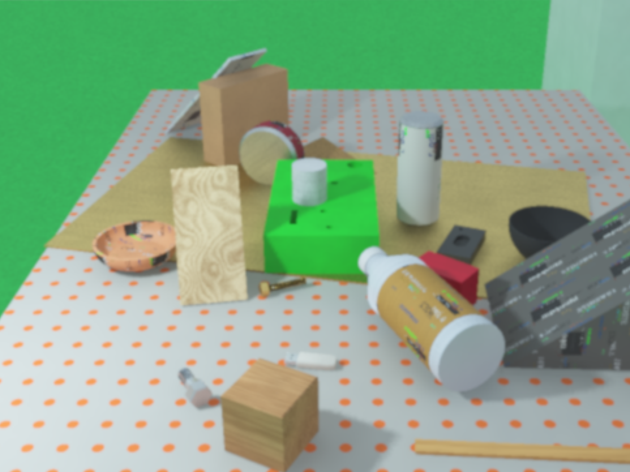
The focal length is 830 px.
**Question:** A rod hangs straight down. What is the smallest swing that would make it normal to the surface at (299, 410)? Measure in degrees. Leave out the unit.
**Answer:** 89

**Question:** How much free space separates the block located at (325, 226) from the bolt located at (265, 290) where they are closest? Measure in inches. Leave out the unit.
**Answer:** 0.8

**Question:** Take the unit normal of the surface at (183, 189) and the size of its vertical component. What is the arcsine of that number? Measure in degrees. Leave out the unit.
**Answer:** 28

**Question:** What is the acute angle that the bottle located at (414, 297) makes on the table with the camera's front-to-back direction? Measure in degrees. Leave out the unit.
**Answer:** 23

